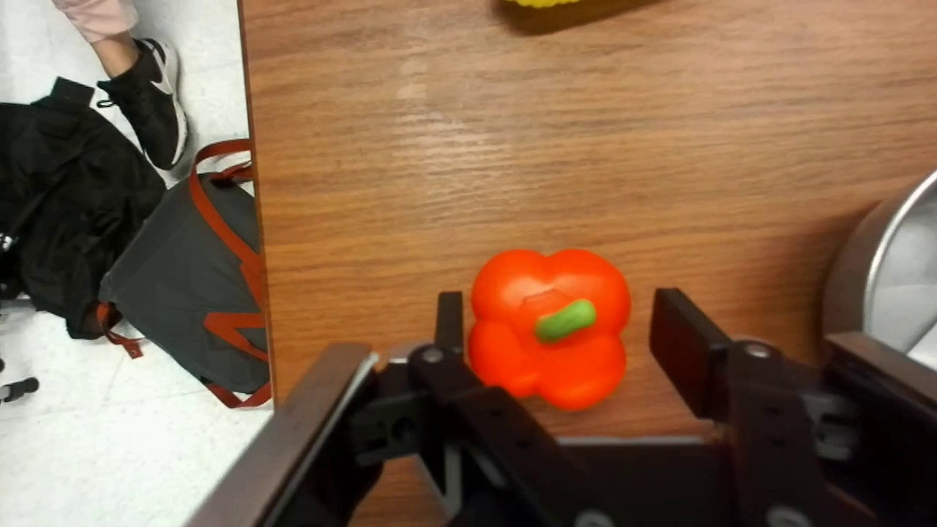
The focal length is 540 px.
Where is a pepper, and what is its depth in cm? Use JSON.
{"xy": [551, 301], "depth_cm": 15.4}
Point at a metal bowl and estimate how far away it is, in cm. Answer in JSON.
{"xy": [873, 253], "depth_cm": 15.4}
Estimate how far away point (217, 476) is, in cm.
99.5
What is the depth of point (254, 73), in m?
0.228
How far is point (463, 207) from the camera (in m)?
0.219
